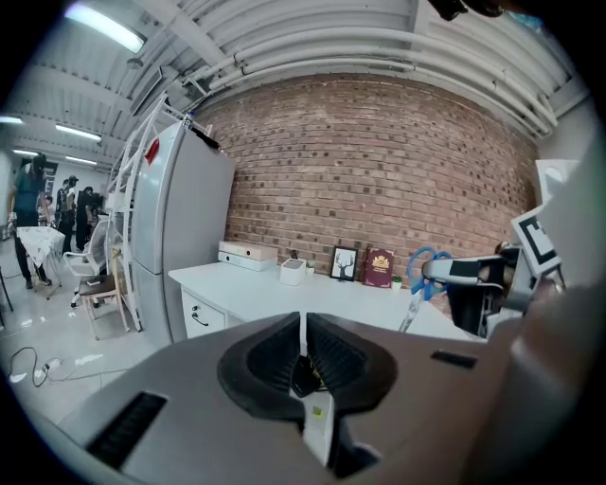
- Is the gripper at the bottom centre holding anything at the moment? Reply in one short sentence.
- No, the gripper doesn't appear to be holding anything.
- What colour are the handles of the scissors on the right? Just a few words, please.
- Blue
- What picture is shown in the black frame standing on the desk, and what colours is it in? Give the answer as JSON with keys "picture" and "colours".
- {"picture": "a deer's head with antlers", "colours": ["black", "white"]}
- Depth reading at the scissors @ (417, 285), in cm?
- About 17.1 cm
